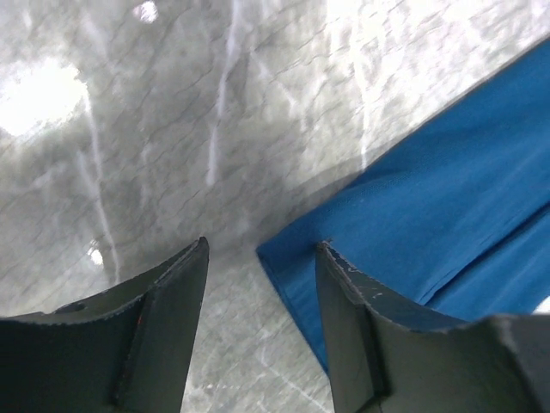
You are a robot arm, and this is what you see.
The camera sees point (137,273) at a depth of 14.6 centimetres.
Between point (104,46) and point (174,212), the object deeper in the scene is point (174,212).
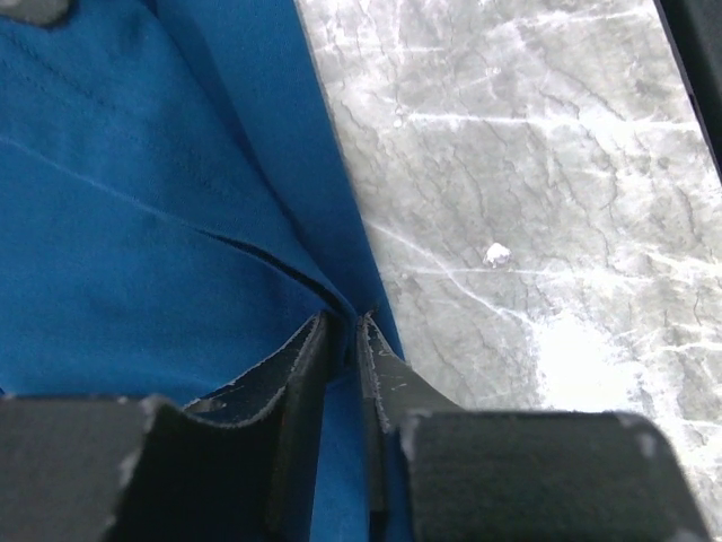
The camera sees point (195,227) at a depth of 15.6 centimetres.
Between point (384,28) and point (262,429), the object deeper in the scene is point (384,28).
